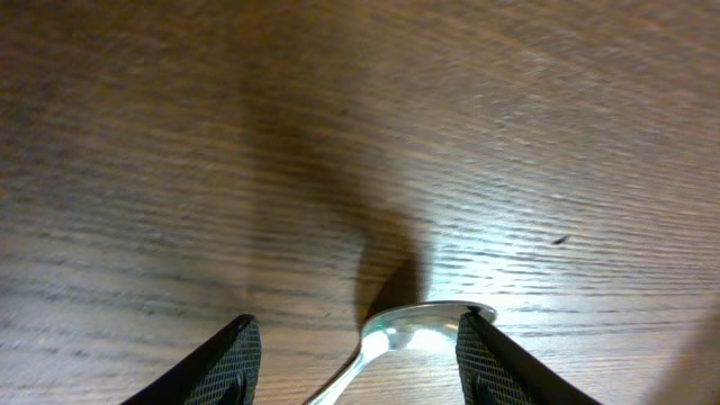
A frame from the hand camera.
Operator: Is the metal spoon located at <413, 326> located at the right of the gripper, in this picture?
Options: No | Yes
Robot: Yes
